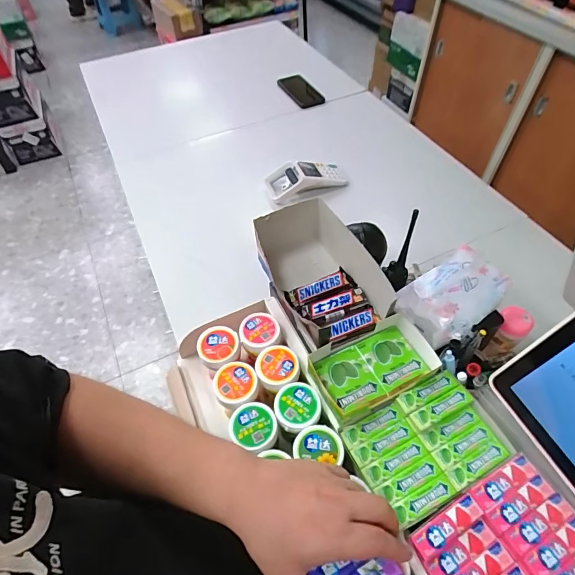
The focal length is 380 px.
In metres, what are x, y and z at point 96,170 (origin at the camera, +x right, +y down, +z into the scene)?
(-1.113, -0.683, 2.227)

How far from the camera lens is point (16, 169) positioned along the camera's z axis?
221.8cm

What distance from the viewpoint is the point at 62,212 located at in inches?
80.95

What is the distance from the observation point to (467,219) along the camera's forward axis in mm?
764

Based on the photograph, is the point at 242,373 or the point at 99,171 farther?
the point at 99,171

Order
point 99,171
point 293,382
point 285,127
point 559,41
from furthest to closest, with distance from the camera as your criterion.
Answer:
point 99,171
point 559,41
point 285,127
point 293,382

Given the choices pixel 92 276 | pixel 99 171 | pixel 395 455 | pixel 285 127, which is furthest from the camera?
pixel 99 171

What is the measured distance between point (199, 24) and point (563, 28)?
5.492ft

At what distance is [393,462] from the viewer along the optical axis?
407 millimetres

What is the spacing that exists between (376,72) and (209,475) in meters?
2.460

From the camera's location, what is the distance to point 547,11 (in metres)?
1.276

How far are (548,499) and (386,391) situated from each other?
7.03 inches

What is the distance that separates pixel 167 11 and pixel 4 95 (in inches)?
38.00

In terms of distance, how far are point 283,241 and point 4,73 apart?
2104mm

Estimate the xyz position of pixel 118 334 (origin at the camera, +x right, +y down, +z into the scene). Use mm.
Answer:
(-702, 197, 1587)

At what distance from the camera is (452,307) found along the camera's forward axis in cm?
47.4

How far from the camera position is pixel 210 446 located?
0.330 metres

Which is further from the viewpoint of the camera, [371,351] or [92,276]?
[92,276]

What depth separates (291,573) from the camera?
0.988 ft

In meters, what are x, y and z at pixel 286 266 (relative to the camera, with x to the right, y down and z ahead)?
(-0.002, -0.033, 0.596)

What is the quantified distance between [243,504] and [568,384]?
28.8cm

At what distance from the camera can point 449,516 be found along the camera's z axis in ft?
1.203

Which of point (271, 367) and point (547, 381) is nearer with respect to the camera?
point (547, 381)
